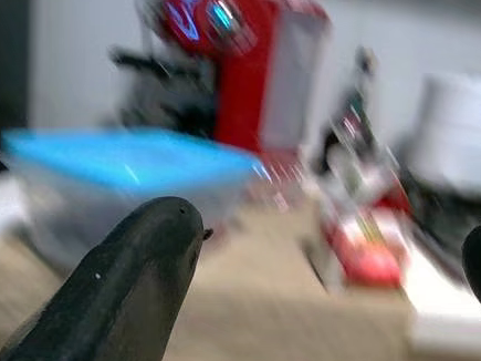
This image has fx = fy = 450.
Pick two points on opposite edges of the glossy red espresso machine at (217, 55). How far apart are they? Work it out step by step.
Actual span ≈ 24.0 cm
Opposite edges: (157, 38), (310, 83)
Apparent span = √((310 − 157)² + (83 − 38)²) = 159 px
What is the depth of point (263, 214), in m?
0.515
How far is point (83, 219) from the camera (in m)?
0.286
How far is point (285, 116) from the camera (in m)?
0.662
